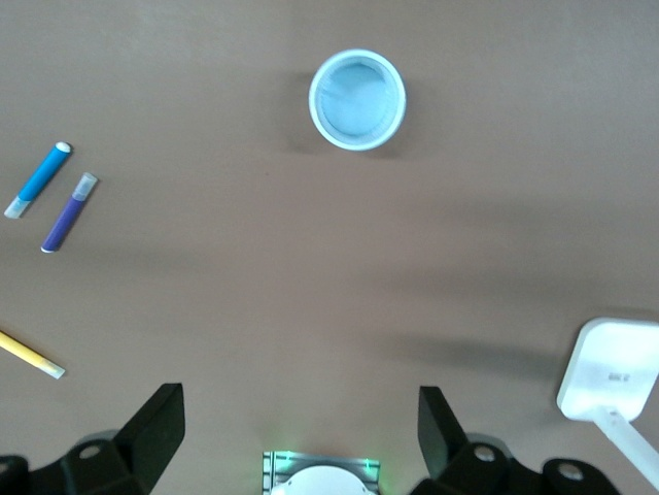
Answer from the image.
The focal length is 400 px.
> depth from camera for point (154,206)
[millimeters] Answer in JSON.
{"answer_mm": 522}
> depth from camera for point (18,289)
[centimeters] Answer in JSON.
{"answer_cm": 57.4}
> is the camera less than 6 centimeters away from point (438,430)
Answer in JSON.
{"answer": false}
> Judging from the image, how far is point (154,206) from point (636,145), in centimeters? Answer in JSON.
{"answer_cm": 60.5}
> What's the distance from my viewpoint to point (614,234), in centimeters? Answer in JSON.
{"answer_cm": 51.4}
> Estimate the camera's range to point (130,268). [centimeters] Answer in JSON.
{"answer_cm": 55.6}
